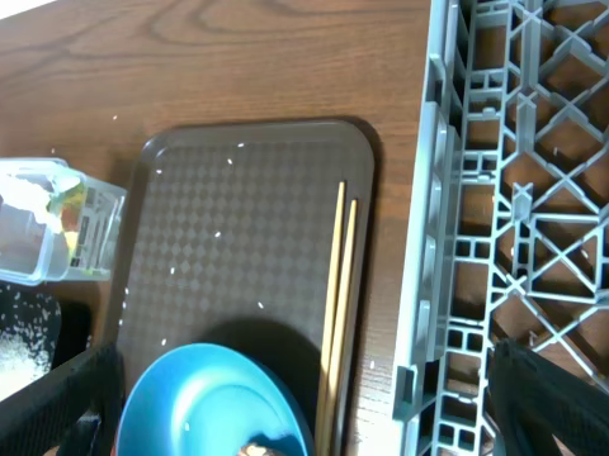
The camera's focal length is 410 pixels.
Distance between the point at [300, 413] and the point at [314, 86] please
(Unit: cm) 30.2
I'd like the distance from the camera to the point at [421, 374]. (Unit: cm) 25.5
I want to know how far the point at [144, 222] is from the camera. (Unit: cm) 48.1
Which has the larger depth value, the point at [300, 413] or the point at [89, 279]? point at [89, 279]
